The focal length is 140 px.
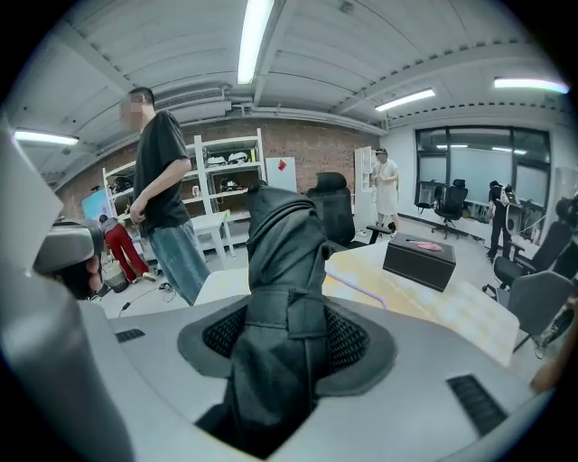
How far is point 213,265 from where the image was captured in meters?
1.981

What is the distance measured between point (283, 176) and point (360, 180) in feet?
7.521

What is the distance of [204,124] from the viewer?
6.836 ft

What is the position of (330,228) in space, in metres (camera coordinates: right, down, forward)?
(0.369, -0.001, 1.193)

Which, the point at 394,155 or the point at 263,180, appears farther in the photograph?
the point at 394,155

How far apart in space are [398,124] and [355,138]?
4.537ft

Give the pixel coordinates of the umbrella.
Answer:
[282,316]

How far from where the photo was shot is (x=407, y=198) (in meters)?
3.148

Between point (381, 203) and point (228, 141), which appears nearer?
point (228, 141)

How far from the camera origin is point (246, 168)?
2.323 metres

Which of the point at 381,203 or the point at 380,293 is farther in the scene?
the point at 381,203

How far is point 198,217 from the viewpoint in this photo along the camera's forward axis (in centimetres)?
174.5

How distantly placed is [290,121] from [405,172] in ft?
11.260

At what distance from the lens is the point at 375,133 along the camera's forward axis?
322.5 centimetres

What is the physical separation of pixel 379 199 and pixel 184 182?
389.6 cm

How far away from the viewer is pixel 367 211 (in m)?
3.309

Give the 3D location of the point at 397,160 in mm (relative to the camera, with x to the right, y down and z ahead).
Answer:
(3192, -2023, 3103)

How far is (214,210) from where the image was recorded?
2.323 meters
